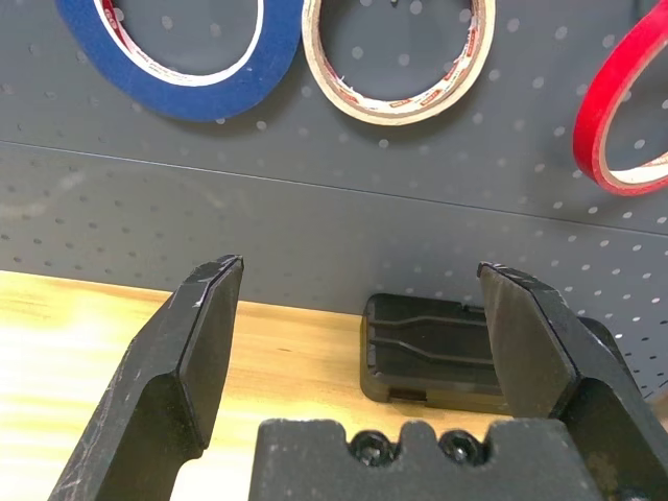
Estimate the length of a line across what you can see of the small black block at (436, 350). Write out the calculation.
True span ≈ 8.3 cm
Edge pixels: (431, 406), (442, 301)
Apparent span = √((442 - 431)² + (406 - 301)²) = 106 px
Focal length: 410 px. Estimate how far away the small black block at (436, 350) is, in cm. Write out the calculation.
Distance from the camera = focal length · true span / apparent span = 410 · 8.3 / 106 = 32.1 cm
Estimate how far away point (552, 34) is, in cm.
20.5
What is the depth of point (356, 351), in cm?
32.8
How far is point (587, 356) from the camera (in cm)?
8.0
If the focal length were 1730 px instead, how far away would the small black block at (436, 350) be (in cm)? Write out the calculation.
Distance from the camera = focal length · true span / apparent span = 1730 · 8.3 / 106 = 135.5 cm
